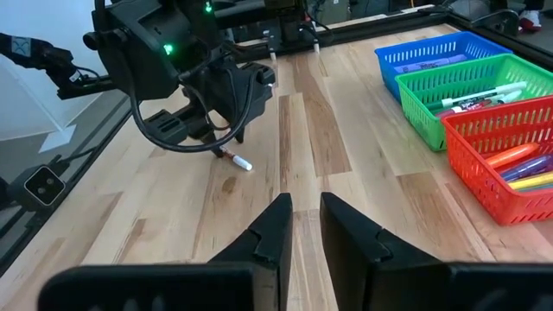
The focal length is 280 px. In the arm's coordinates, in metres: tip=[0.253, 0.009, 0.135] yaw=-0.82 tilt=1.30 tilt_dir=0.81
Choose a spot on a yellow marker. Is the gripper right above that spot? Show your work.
Yellow marker: at (540, 180)
Where the gripper would land: below the image
Offset right in the image ≈ 0.207 m
Offset up in the image ≈ 0.122 m
Image right, in the arm's axes = (cos(yaw), sin(yaw)) = (cos(-0.82), sin(-0.82)) = (0.682, -0.731)
Image up, in the arm's axes = (-sin(yaw), cos(yaw)) = (0.731, 0.682)
Move = offset right * image right + offset up * image up = 0.207 * (0.682, -0.731) + 0.122 * (0.731, 0.682) = (0.230, -0.068) m
Target = tip + move = (0.253, 0.009) + (0.230, -0.068) = (0.483, -0.059) m
Length of the move = sqrt(0.230^2 + (-0.068)^2) = 0.240 m
Lined up (within 0.02 m)? 0.240 >= 0.02, so no
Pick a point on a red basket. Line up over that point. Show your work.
Red basket: at (486, 130)
Where the gripper would land: below the image
Offset right in the image ≈ 0.185 m
Offset up in the image ≈ 0.178 m
Image right, in the arm's axes = (cos(yaw), sin(yaw)) = (cos(-0.82), sin(-0.82)) = (0.682, -0.731)
Image up, in the arm's axes = (-sin(yaw), cos(yaw)) = (0.731, 0.682)
Move = offset right * image right + offset up * image up = 0.185 * (0.682, -0.731) + 0.178 * (0.731, 0.682) = (0.256, -0.014) m
Target = tip + move = (0.253, 0.009) + (0.256, -0.014) = (0.509, -0.005) m
Length of the move = sqrt(0.256^2 + (-0.014)^2) = 0.256 m
Lined up already (within 0.02 m)? 0.256 >= 0.02, so no
